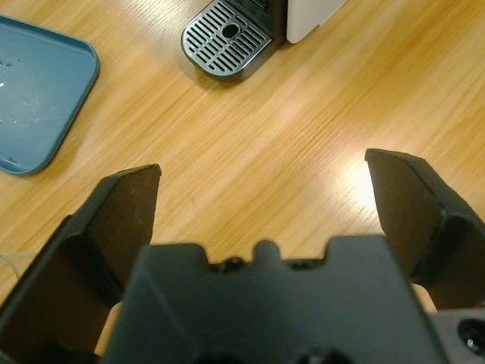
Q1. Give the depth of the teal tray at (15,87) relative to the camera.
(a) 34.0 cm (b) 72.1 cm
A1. a

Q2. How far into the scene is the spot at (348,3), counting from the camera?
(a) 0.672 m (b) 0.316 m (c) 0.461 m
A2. b

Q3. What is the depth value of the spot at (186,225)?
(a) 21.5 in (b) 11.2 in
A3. b

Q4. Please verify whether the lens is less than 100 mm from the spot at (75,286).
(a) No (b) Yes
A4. b

